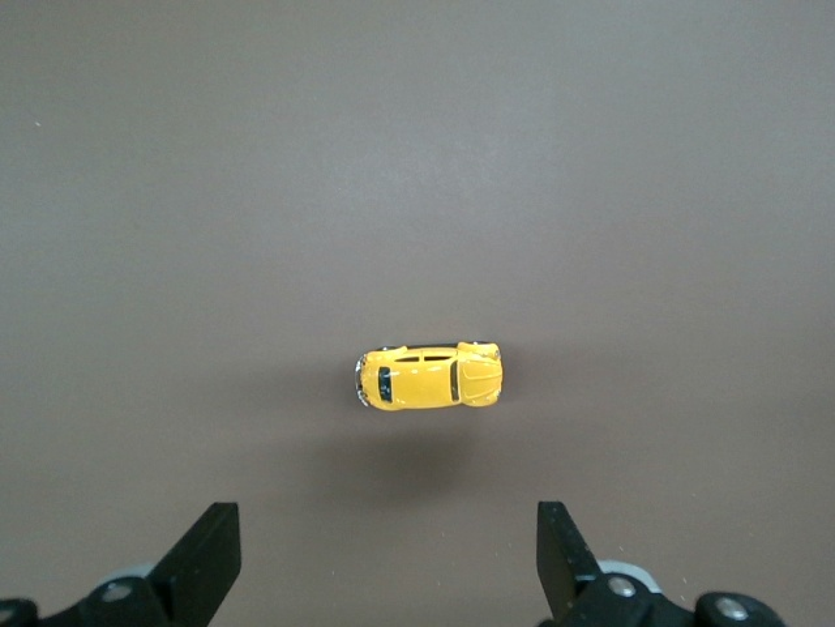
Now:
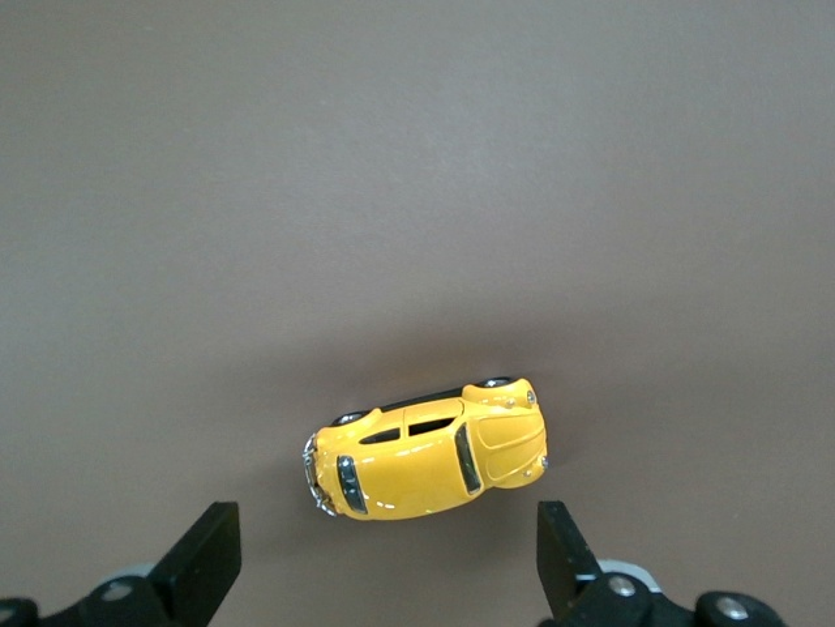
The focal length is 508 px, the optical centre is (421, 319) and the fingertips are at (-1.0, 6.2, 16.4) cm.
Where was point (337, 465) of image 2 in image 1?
[378, 372]
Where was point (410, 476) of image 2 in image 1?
[420, 385]
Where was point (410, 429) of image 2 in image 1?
[424, 358]
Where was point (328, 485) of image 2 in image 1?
[369, 384]
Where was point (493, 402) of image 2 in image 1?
[475, 353]
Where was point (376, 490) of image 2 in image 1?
[398, 390]
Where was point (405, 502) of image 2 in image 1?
[413, 400]
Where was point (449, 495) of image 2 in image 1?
[440, 400]
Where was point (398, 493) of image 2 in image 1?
[411, 394]
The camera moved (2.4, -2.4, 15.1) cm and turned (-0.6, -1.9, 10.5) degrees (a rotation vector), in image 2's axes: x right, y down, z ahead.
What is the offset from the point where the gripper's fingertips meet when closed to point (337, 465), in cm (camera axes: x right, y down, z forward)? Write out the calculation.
Match in image 1: (378, 372)
Lens distortion: small
Without the rotation = (378, 372) rotated by (0.6, 1.9, -10.5) degrees = (405, 372)
Shift in y = 372 − 465 = -93 px
Pixels from centre = 372 − 319 = 53 px
Depth = (focal length × move down − pixels from centre × move ahead) / shift = (508 × (-2.4) − 53 × 15.1) / (-93) = (-1219.2 − 800.3) / (-93) = -2019.5 / (-93) = 21.7 cm
Right of the camera = (x − centre x) × depth / focal length = (337 − 421) × 21.7 / 508 = -3.6 cm
Down from the camera = (y − centre y) × depth / focal length = (465 − 319) × 21.7 / 508 = 6.2 cm
Offset = (right, down, depth) − fingertips = (-3.6, 6.2, 21.7) − (-1.0, 6.2, 16.4) = (-2.6, 0.0, 5.3) cm
Would the fingertips close on that exact spot? no
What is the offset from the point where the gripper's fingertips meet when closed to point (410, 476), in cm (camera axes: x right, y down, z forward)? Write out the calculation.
Match in image 1: (420, 385)
Lens distortion: small
Without the rotation = (420, 385) rotated by (0.6, 1.9, -10.5) degrees = (448, 377)
Shift in y = 377 − 476 = -99 px
Pixels from centre = 377 − 319 = 58 px
Depth = (focal length × move down − pixels from centre × move ahead) / shift = (508 × (-2.4) − 58 × 15.1) / (-99) = (-1219.2 − 875.8) / (-99) = -2095 / (-99) = 21.2 cm
Right of the camera = (x − centre x) × depth / focal length = (410 − 421) × 21.2 / 508 = -0.5 cm
Down from the camera = (y − centre y) × depth / focal length = (476 − 319) × 21.2 / 508 = 6.6 cm
Offset = (right, down, depth) − fingertips = (-0.5, 6.6, 21.2) − (-1.0, 6.2, 16.4) = (0.5, 0.4, 4.8) cm
Would the fingertips close on that exact spot? no
